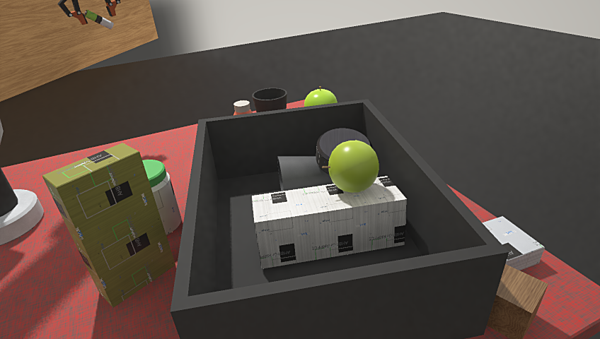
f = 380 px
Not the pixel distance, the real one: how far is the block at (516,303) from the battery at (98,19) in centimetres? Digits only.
82.0
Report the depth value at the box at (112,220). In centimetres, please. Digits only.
43.0
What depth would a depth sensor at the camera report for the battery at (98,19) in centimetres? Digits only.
73.5
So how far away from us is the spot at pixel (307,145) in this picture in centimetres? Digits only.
69.6
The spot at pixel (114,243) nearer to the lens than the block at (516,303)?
no
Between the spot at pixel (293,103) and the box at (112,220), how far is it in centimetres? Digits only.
65.5
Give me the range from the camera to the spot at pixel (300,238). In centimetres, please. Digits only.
48.4
